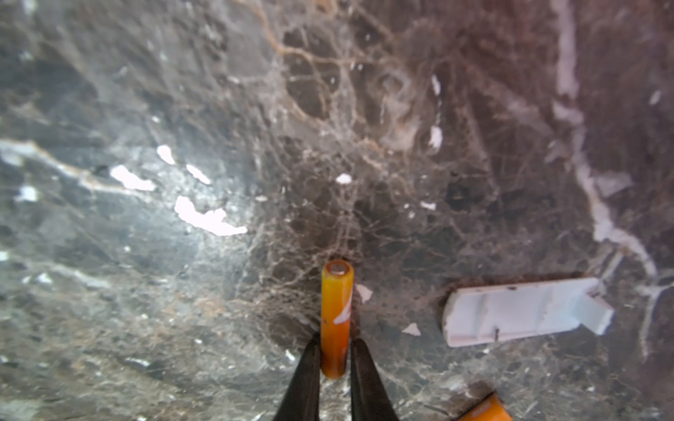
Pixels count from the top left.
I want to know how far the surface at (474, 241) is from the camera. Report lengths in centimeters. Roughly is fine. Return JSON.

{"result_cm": 8}

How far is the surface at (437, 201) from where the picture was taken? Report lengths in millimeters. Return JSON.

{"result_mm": 77}

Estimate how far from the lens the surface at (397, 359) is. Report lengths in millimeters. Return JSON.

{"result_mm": 102}

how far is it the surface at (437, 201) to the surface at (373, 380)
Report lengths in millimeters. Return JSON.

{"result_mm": 55}

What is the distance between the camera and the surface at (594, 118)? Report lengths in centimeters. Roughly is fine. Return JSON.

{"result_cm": 7}

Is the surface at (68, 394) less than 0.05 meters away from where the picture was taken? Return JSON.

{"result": false}

